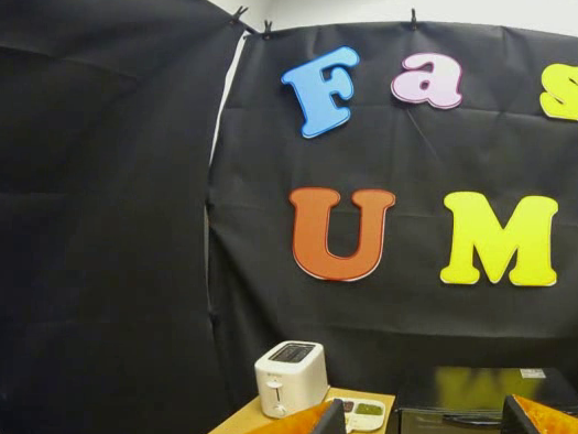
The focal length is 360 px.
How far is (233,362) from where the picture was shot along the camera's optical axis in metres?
1.02

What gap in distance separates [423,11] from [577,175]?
833mm

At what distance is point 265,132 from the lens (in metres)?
1.07

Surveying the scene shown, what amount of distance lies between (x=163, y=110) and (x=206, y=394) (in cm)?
92.4

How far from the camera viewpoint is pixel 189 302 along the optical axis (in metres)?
0.98

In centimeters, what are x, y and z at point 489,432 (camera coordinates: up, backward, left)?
(-34.9, -34.8, -25.0)

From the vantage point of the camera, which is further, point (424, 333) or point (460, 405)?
point (424, 333)

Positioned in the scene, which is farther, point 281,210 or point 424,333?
point 281,210

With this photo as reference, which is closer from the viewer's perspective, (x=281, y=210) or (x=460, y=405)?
(x=460, y=405)

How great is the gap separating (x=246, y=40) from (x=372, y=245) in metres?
0.96

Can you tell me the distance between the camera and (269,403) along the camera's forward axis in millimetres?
654

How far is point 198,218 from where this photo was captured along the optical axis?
1.03m

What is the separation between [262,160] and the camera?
105.6cm

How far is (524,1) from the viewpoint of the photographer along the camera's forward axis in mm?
863

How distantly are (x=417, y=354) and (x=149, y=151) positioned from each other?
37.01 inches

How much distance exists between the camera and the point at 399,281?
865mm

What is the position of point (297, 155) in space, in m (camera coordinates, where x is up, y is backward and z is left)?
(0.202, -1.037, -0.018)
